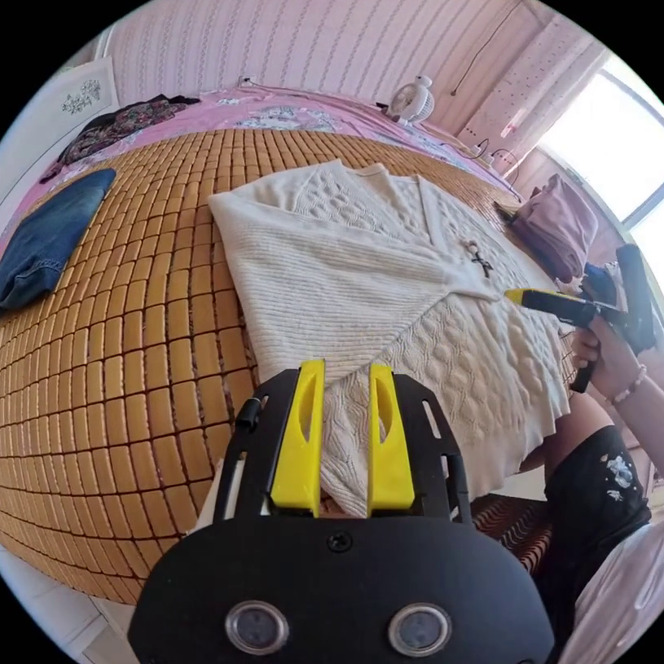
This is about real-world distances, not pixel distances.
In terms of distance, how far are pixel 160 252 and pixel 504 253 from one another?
0.636 meters

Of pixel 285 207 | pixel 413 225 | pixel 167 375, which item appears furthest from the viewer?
pixel 413 225

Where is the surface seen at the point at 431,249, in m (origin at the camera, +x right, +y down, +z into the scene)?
(0.154, -0.134, 0.332)

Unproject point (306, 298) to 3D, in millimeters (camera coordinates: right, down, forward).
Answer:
(-26, -34, 232)

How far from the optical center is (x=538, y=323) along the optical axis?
32.8 centimetres

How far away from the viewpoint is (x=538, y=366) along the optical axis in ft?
0.838

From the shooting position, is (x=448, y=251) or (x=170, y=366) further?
(x=448, y=251)

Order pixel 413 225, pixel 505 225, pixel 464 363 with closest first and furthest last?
1. pixel 464 363
2. pixel 413 225
3. pixel 505 225

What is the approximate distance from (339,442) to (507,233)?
737 mm

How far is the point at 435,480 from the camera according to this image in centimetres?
5.7

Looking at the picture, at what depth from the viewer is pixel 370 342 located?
224mm

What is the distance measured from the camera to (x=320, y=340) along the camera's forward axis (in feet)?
0.700

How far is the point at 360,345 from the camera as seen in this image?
0.220 meters

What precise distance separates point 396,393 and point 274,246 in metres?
0.224

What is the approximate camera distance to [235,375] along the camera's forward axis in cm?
18.9

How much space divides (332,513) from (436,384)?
160 mm

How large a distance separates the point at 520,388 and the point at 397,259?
0.822 ft

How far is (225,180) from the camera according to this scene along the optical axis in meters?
0.324

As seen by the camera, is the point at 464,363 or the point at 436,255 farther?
the point at 436,255

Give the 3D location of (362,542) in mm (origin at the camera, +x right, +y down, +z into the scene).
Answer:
(6, 49, 39)

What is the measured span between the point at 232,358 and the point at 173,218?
241mm

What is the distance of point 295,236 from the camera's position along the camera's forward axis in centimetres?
27.1

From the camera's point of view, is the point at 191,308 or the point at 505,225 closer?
the point at 191,308
